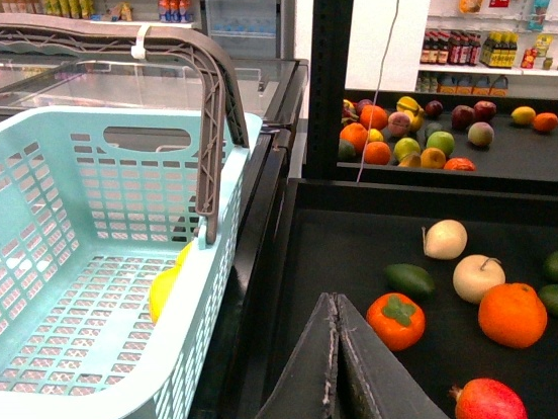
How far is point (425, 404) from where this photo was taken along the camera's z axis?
0.064 metres

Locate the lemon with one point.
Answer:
[166, 291]

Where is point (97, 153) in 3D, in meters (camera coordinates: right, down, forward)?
(-0.217, -0.067, 0.493)

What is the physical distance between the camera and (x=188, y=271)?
0.237 meters

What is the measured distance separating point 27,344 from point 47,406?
0.302 meters

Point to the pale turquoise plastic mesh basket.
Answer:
(94, 147)

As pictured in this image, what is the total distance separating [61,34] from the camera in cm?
26.0

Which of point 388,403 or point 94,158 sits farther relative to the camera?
point 94,158

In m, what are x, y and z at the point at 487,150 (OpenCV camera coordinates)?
(0.679, -0.192, 1.287)

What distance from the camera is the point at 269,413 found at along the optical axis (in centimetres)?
6.4

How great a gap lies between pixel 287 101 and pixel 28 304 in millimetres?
883

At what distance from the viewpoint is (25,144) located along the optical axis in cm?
44.9

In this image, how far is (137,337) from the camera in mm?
419

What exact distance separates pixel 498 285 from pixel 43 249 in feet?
2.110

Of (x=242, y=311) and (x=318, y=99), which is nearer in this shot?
(x=242, y=311)

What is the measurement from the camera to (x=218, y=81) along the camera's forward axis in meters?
0.253

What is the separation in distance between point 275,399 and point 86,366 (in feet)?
1.276

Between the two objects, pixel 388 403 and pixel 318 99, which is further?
pixel 318 99

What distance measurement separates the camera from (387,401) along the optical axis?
64 millimetres
